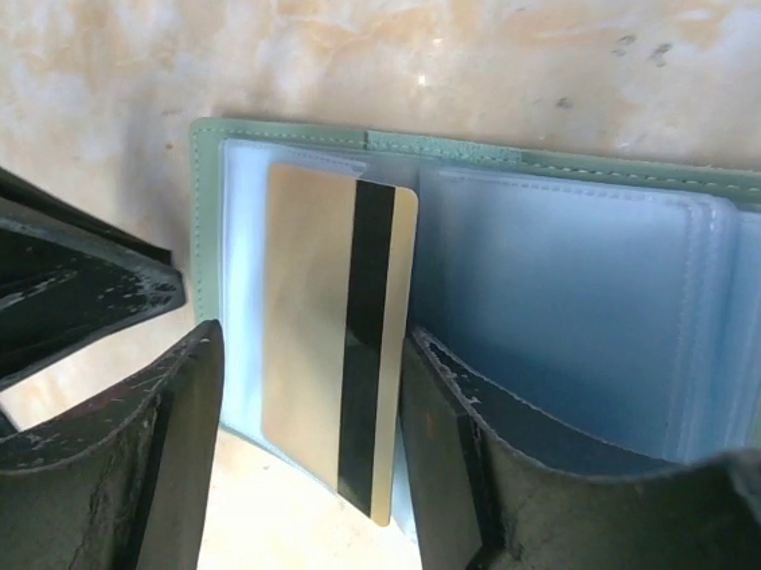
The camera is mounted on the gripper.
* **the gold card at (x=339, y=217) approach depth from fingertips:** 14 millimetres
